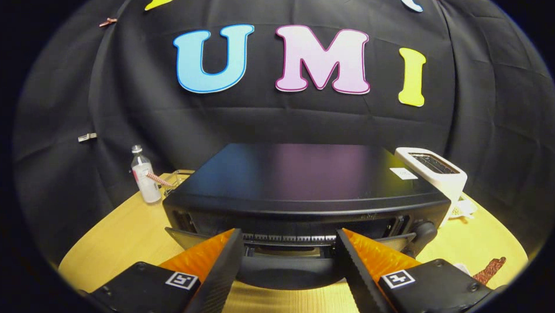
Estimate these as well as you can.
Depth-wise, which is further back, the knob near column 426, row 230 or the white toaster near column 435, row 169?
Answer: the white toaster
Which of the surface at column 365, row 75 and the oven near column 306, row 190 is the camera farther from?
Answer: the surface at column 365, row 75
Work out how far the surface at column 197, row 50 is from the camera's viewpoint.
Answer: 58.0 cm
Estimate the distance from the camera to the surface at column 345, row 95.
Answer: 63.8 cm
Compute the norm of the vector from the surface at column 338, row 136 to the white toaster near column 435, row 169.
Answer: 41.9 cm
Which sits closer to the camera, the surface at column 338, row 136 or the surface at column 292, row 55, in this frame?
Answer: the surface at column 292, row 55
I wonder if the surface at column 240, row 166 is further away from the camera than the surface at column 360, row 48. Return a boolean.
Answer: false
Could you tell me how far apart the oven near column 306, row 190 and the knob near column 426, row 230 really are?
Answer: 14.6 cm
